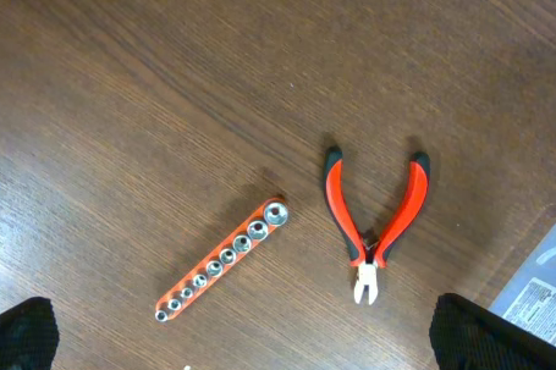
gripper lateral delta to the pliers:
0.09 m right
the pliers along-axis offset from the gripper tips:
0.15 m
